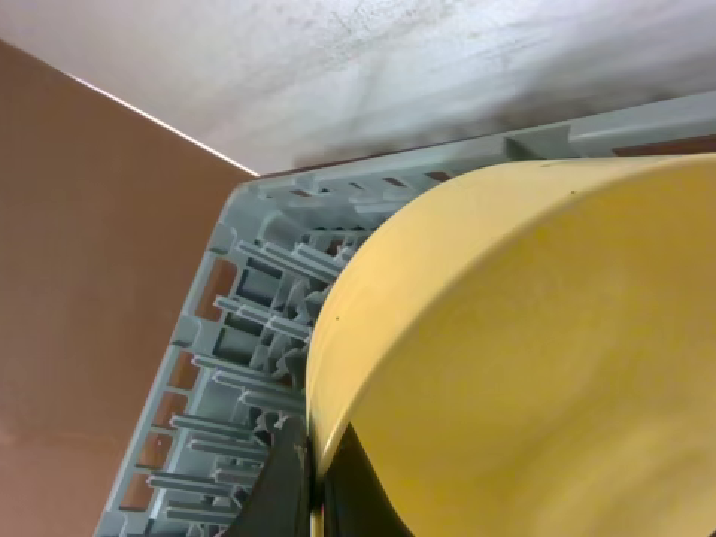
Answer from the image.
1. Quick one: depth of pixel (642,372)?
It's roughly 14.9 cm from the lens.
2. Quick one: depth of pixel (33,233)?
It's roughly 54.9 cm from the lens.
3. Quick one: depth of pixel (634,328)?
It's roughly 14.4 cm from the lens.
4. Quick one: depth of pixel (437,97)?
It's roughly 35.1 cm from the lens.
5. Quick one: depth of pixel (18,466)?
It's roughly 55.4 cm from the lens.
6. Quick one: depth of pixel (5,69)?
It's roughly 52.1 cm from the lens.
